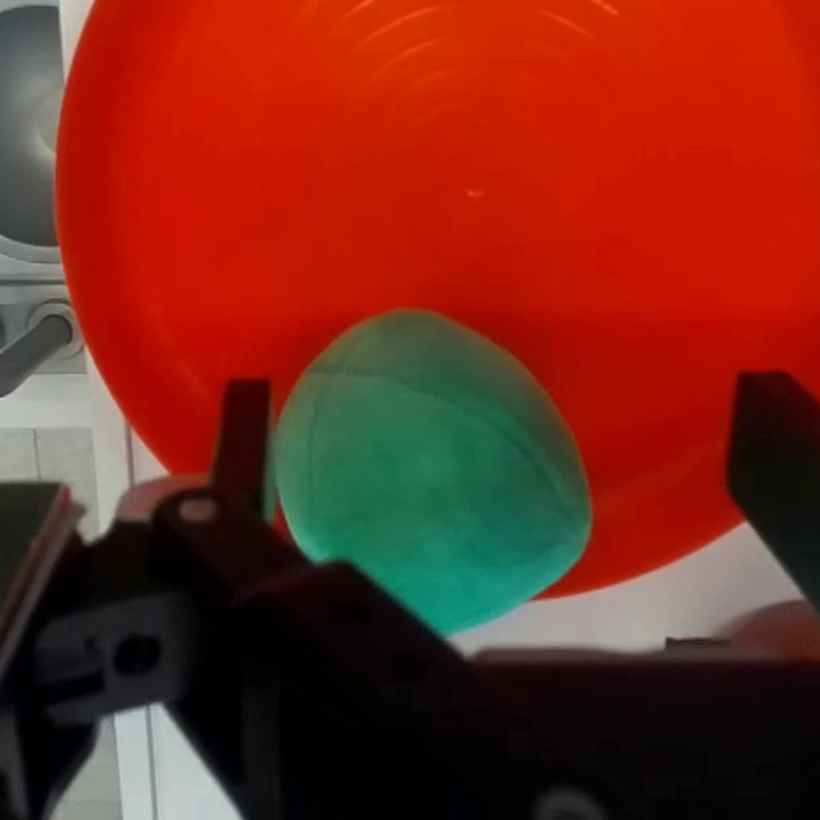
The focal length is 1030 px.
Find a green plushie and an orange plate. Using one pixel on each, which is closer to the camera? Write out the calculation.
Green plushie: pixel (424, 447), depth ≈ 18.5 cm
Orange plate: pixel (500, 76), depth ≈ 22.7 cm
Comparison: 18.5 < 22.7
Closer to the camera: green plushie
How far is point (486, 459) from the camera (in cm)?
18.5
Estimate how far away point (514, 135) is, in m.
0.229
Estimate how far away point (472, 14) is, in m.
0.224
